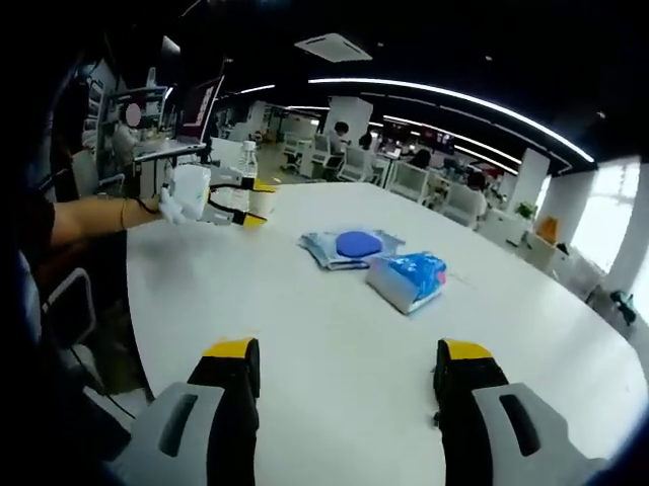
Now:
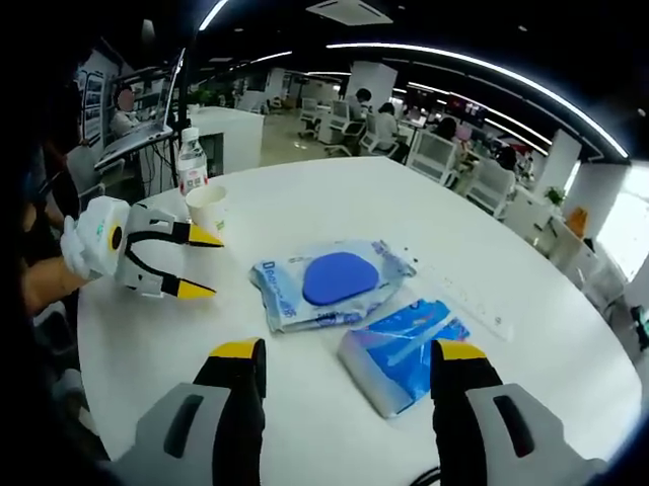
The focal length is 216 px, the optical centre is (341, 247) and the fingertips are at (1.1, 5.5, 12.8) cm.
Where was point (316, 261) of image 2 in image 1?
[342, 235]
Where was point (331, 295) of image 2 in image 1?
[356, 251]
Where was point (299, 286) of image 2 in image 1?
[334, 247]
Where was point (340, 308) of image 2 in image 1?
[363, 259]
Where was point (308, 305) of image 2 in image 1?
[343, 255]
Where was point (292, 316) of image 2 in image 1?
[335, 259]
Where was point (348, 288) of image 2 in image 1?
[366, 249]
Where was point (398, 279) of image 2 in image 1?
[395, 246]
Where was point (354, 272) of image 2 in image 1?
[367, 242]
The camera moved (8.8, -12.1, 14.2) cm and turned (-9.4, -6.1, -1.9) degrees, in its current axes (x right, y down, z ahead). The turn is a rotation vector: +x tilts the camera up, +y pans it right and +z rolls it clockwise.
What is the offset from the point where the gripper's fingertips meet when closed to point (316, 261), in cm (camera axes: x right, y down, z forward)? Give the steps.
Same point in image 1: (342, 235)
Lens distortion: small
Corrected for the turn = (342, 235) rotated by (9.4, 6.1, 1.9) degrees = (366, 199)
Parallax in y = 199 - 261 = -62 px
Pixels from centre = 199 - 247 = -48 px
Depth = (focal length · move down - pixels from centre · move ahead) / parallax = (216 · (-12.1) - (-48) · 14.2) / (-62) = (-2613.6 - (-681.6)) / (-62) = -1932 / (-62) = 31.2 cm
Right of the camera = (x - centre x) · depth / focal length = (316 - 341) · 31.2 / 216 = -3.6 cm
Down from the camera = (y - centre y) · depth / focal length = (261 - 247) · 31.2 / 216 = 2.0 cm
From the fingertips = (right, down, depth) - fingertips = (-3.6, 2.0, 31.2) - (1.1, 5.5, 12.8) = (-4.7, -3.5, 18.4) cm
Would closing now pinch that exact spot? no
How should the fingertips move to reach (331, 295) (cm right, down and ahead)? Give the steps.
Same point in image 1: (356, 251)
Lens distortion: small
Corrected for the turn = (356, 251) rotated by (9.4, 6.1, 1.9) degrees = (380, 216)
Parallax in y = 216 - 295 = -79 px
Pixels from centre = 216 - 247 = -31 px
Depth = (focal length · move down - pixels from centre · move ahead) / parallax = (216 · (-12.1) - (-31) · 14.2) / (-79) = (-2613.6 - (-440.2)) / (-79) = -2173.4 / (-79) = 27.5 cm
Right of the camera = (x - centre x) · depth / focal length = (331 - 341) · 27.5 / 216 = -1.3 cm
Down from the camera = (y - centre y) · depth / focal length = (295 - 247) · 27.5 / 216 = 6.1 cm
From the fingertips = (right, down, depth) - fingertips = (-1.3, 6.1, 27.5) - (1.1, 5.5, 12.8) = (-2.4, 0.6, 14.7) cm
Would closing now pinch that exact spot? no
